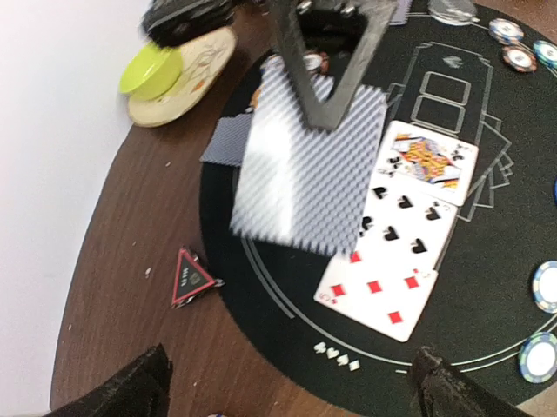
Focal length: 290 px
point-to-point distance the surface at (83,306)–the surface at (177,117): 307 millimetres
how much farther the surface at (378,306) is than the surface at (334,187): 87 millimetres
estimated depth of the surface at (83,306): 353 millimetres
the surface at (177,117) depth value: 341 millimetres
